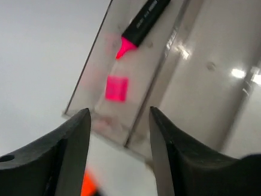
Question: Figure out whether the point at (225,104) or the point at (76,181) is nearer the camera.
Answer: the point at (76,181)

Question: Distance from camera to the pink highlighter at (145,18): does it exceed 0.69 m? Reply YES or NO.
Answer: NO

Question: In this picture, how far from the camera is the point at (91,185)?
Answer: 0.307 m

